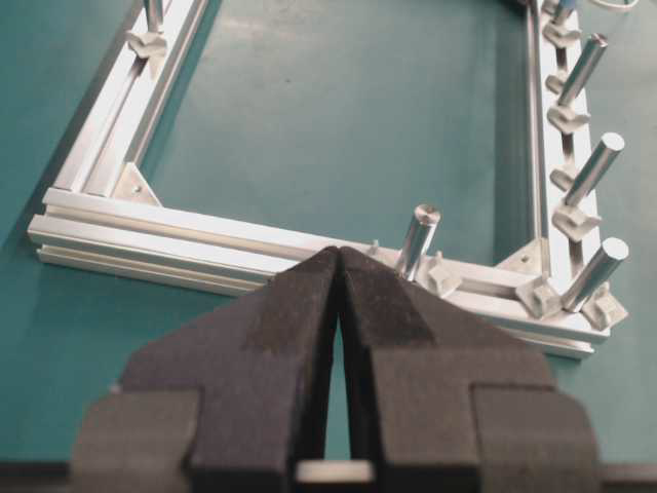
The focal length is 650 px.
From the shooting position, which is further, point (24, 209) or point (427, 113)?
point (427, 113)

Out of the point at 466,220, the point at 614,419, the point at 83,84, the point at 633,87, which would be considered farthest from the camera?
the point at 633,87

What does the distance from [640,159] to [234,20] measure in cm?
30.2

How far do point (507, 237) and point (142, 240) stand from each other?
8.34 inches

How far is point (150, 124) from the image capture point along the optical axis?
1.318 feet

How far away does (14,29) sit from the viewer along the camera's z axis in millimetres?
452

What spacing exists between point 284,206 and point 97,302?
0.392 feet

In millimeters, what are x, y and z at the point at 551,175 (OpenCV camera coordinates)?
(139, -40, 384)

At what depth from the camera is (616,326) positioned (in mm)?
366

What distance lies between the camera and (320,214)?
15.31 inches

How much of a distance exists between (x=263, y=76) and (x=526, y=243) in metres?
0.207

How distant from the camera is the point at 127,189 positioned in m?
0.362

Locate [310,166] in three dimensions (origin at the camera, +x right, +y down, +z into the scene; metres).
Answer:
(-0.004, -0.047, 0.408)

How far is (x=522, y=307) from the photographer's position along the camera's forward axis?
33.9cm

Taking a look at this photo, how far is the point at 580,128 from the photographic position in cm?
40.9

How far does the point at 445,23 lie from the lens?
1.642ft

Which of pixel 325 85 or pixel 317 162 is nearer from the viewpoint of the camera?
pixel 317 162

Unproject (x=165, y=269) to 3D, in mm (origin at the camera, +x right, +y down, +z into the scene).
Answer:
(-80, 14, 347)

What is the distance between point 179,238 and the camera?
35.1cm

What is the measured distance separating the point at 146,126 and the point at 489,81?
24.2cm

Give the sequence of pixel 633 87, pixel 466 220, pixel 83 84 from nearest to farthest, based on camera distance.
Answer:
pixel 466 220 < pixel 83 84 < pixel 633 87

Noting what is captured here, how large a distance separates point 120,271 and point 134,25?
0.581ft

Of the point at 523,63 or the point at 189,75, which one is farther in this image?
the point at 523,63
